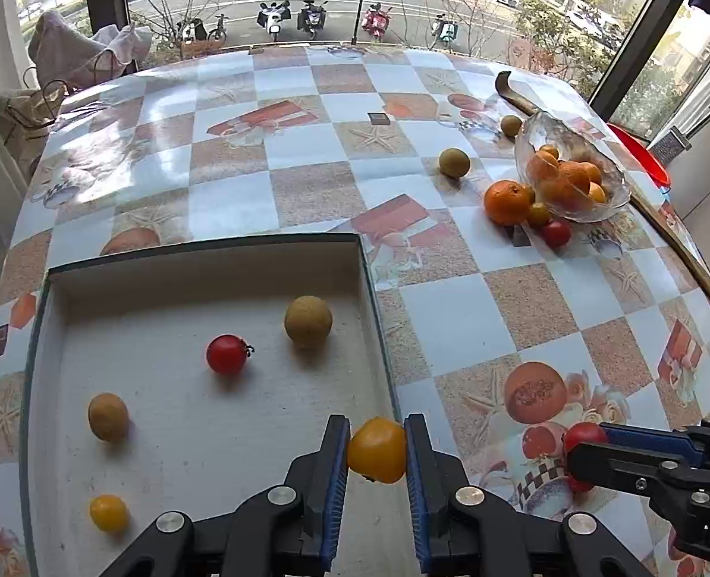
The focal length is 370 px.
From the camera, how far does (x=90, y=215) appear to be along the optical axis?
24.5cm

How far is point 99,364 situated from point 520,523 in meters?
0.23

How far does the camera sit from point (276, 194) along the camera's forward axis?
27.1 cm

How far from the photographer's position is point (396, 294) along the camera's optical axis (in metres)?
0.24

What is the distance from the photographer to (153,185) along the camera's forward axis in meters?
0.27

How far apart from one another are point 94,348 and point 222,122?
0.24 metres

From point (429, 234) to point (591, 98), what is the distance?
1519 millimetres

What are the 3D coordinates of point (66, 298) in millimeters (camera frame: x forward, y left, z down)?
(193, 197, 0)

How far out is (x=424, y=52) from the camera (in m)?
0.44

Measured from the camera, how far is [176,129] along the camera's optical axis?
1.008 feet

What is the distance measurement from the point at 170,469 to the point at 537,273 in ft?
0.94

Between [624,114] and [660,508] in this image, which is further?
[624,114]

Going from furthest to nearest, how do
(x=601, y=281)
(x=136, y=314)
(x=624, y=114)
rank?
1. (x=624, y=114)
2. (x=601, y=281)
3. (x=136, y=314)

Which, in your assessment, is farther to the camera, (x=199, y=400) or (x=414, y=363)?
(x=414, y=363)

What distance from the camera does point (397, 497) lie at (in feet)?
0.55

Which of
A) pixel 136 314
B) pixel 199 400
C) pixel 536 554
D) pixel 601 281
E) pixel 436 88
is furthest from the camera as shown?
pixel 436 88

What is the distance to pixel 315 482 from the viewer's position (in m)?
0.08

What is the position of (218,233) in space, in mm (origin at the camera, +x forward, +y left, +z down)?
(246, 96, -40)

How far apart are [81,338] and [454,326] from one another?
248 millimetres

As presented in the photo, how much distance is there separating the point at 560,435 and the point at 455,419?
0.255 feet

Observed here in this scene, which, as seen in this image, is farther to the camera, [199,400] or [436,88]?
[436,88]

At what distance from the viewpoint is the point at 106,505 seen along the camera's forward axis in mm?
129

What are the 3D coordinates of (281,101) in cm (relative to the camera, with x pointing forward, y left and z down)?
(34.4, 7.8, -19.7)
